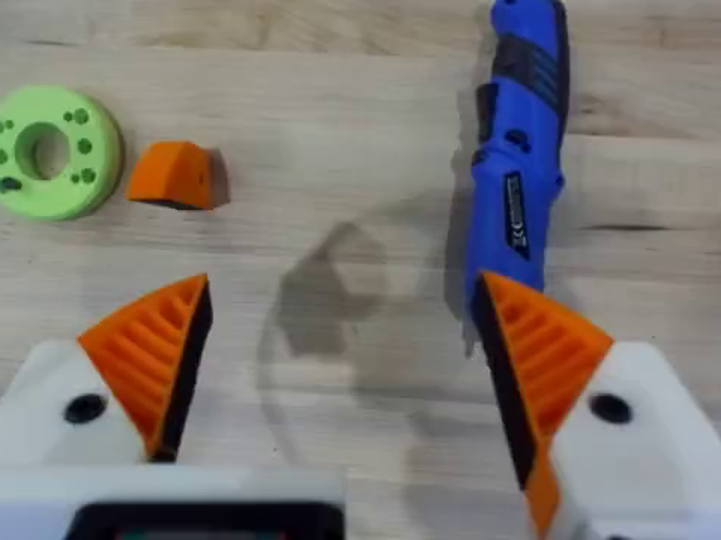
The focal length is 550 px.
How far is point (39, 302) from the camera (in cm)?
38.2
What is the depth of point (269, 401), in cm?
37.4
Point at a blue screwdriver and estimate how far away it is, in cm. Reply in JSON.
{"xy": [518, 167], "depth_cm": 31.8}
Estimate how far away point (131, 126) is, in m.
0.37
